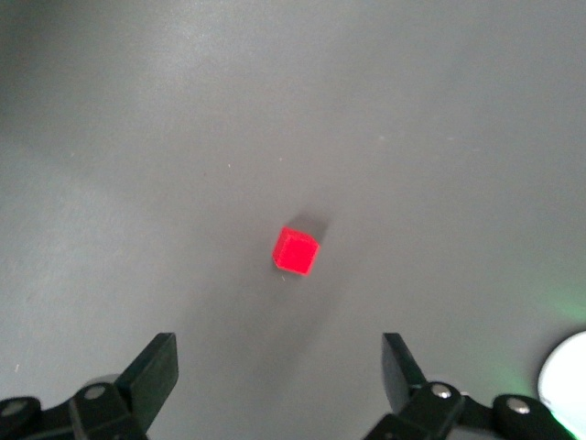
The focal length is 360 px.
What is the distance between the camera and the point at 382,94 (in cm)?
37.5

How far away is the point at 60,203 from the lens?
1.085ft

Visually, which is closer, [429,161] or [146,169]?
[146,169]

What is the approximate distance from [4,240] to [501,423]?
1.324 feet

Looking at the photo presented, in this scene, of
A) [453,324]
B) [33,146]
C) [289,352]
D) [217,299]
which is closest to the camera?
[33,146]

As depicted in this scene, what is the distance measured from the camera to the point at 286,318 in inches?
16.23

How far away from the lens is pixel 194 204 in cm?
36.0

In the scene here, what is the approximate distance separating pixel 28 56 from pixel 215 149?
0.562ft

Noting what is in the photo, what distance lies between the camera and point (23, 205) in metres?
0.324

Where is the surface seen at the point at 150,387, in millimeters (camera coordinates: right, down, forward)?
(-51, 59, 124)

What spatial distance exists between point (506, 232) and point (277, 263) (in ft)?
1.002

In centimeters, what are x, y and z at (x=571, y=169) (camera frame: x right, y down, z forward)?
(35.6, -6.7, 45.2)

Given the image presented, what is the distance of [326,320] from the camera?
0.425 meters

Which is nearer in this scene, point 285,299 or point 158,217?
point 158,217

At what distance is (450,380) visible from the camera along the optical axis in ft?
1.600

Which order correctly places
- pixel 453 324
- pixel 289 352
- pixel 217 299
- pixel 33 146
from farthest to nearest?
pixel 453 324 → pixel 289 352 → pixel 217 299 → pixel 33 146

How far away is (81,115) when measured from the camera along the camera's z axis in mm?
318

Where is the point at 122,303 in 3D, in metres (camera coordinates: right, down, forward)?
(-0.180, 0.086, 0.366)

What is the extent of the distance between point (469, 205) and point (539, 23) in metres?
0.216

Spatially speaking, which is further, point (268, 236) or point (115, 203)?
point (268, 236)

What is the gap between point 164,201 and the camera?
0.351 m

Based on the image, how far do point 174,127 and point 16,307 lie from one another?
0.234 metres

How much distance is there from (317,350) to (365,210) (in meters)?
0.180
